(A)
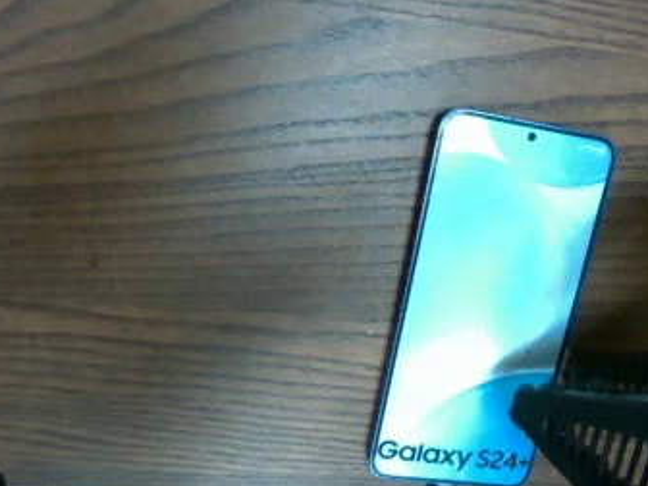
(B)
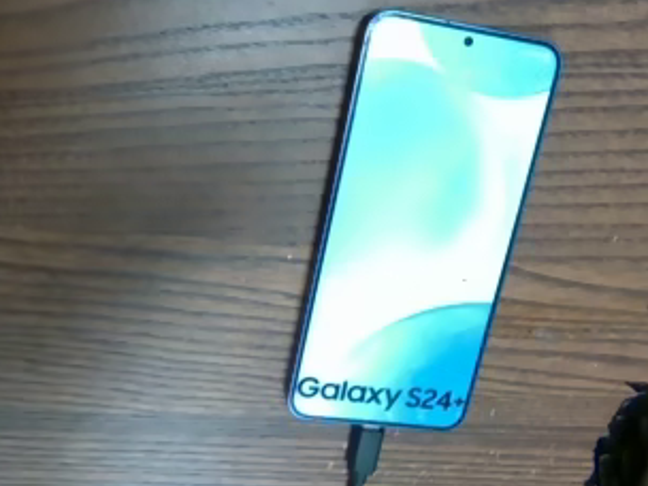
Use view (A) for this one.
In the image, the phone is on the right.
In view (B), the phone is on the right.
